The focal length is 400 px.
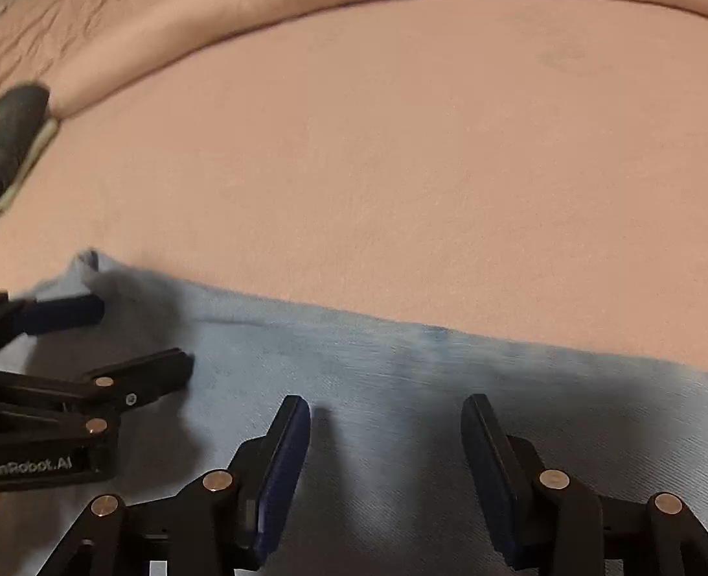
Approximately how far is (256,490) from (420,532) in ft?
0.200

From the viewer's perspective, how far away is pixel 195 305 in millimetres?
169

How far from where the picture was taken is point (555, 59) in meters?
0.249

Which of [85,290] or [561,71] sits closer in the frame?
[85,290]

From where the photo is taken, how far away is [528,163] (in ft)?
0.631

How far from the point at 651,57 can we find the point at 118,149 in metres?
0.520

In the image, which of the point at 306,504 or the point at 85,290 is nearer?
the point at 306,504

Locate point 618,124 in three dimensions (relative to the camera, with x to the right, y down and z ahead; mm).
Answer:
(164, -106, 195)

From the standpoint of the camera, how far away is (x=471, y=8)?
322 millimetres

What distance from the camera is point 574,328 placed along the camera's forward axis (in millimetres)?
136

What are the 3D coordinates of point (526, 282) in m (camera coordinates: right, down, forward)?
(0.071, -0.003, 0.154)

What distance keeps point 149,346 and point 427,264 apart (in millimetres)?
131

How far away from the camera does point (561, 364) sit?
120 mm

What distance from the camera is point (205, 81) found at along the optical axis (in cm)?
37.6

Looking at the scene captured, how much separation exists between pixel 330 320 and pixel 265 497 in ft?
0.260

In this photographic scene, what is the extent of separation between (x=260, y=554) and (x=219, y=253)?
17.0 centimetres

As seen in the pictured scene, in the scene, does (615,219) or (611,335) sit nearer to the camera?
(611,335)

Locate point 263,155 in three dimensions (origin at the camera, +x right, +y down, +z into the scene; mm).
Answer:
(-62, -89, 255)

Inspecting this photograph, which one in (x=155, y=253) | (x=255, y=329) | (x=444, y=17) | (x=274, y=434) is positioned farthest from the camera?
(x=444, y=17)

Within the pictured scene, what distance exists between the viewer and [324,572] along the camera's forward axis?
105mm

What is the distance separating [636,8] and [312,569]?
538mm

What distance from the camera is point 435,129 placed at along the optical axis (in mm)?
227

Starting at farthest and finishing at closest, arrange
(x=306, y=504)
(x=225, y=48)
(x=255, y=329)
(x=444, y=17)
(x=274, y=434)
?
(x=225, y=48), (x=444, y=17), (x=255, y=329), (x=306, y=504), (x=274, y=434)
